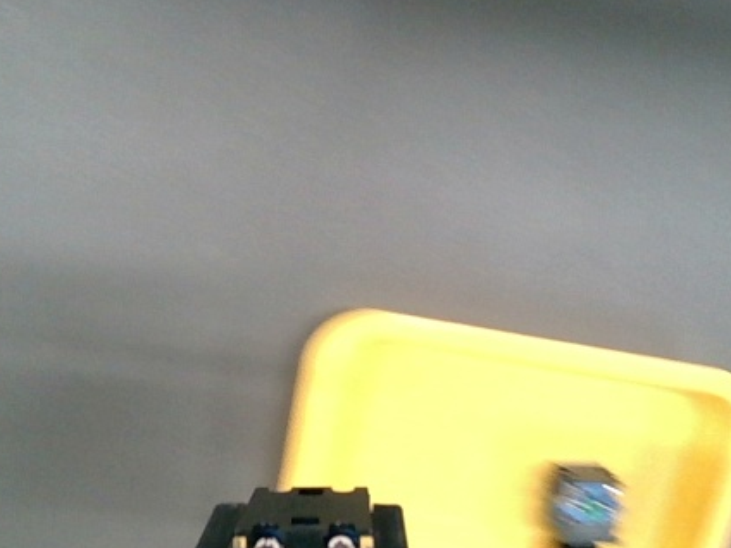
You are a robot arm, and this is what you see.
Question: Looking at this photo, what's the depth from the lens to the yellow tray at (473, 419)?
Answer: approx. 40.5 cm

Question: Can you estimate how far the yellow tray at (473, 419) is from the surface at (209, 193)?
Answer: approx. 20.6 cm

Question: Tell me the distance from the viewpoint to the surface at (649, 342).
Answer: approx. 40.5 cm

